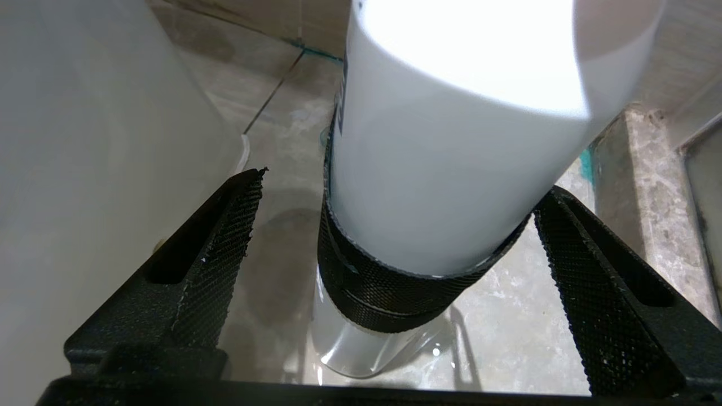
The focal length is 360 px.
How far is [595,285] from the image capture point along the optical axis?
8.5 cm

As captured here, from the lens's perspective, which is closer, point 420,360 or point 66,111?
point 66,111

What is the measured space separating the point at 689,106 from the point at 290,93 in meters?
0.39

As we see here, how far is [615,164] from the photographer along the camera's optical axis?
34.8cm

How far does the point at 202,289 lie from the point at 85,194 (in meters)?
0.14

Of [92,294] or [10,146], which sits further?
[92,294]

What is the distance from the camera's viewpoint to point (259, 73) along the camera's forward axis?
0.41m

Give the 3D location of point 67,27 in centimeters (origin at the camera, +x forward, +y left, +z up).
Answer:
(14.7, 12.1, 7.0)

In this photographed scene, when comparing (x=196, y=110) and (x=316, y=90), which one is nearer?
(x=196, y=110)

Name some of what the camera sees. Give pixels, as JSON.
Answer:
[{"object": "white bottle", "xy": [452, 168]}]

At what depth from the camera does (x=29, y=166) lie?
144 millimetres

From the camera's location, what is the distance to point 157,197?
22.8 cm

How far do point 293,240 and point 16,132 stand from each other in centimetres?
19.7

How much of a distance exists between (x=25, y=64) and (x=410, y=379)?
26.8cm

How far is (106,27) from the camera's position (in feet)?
0.54

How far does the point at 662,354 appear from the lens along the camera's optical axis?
0.07m

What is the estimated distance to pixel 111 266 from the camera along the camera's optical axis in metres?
0.20

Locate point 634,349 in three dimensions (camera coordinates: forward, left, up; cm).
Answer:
(7.1, -5.4, -3.0)
